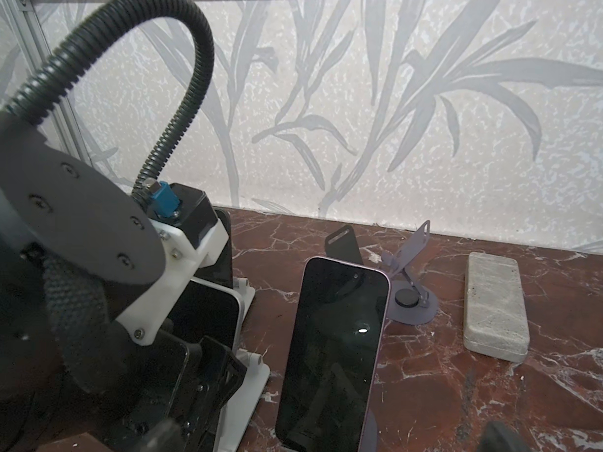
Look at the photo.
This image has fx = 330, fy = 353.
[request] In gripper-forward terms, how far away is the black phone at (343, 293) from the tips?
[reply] About 0.153 meters
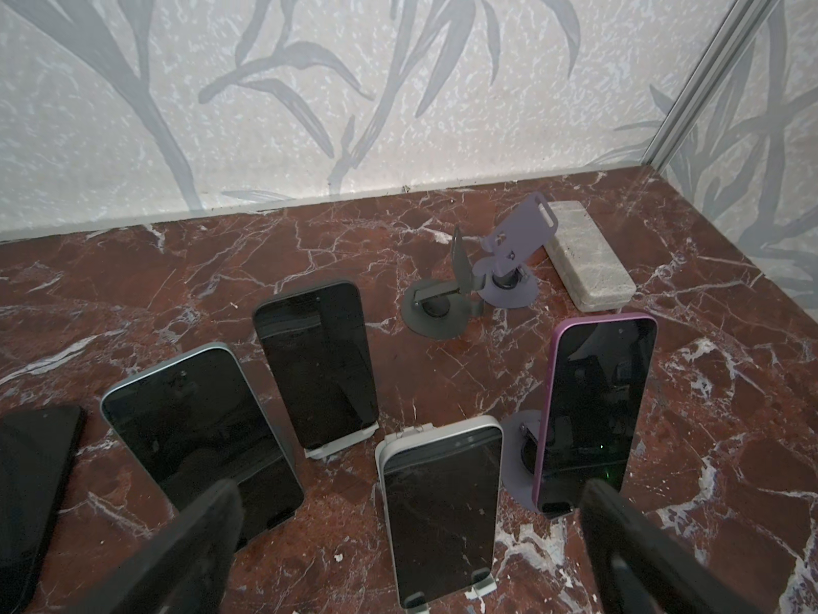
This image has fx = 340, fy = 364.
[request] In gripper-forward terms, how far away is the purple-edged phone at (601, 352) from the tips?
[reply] About 0.121 meters
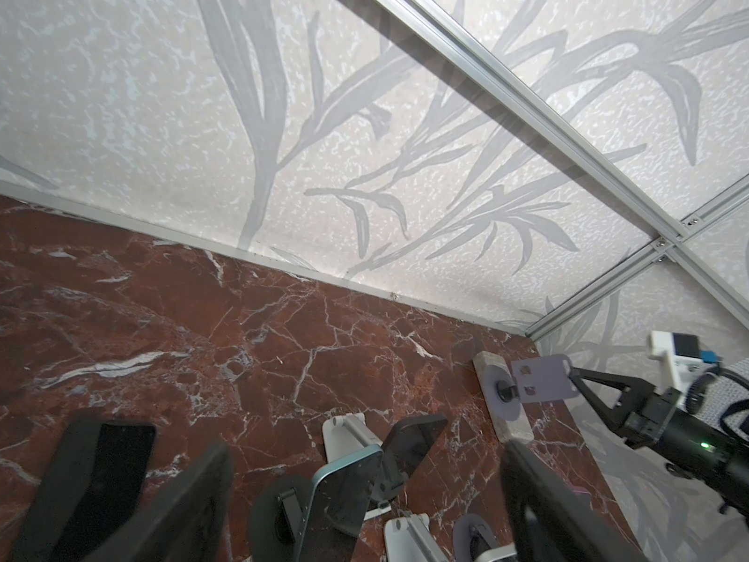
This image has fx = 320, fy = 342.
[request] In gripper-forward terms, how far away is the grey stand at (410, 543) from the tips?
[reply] About 0.135 meters
